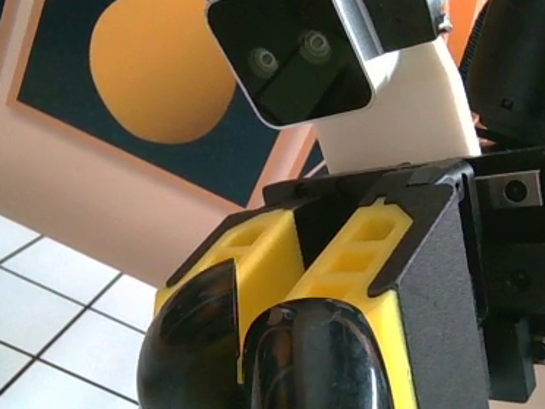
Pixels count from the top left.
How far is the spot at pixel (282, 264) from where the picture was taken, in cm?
15 centimetres.
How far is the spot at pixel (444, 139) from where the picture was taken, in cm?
17 centimetres.
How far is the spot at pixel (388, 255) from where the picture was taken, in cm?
12 centimetres.
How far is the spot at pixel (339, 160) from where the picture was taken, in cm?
19 centimetres.
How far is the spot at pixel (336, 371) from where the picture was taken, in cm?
7 centimetres.
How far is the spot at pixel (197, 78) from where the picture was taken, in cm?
70 centimetres.
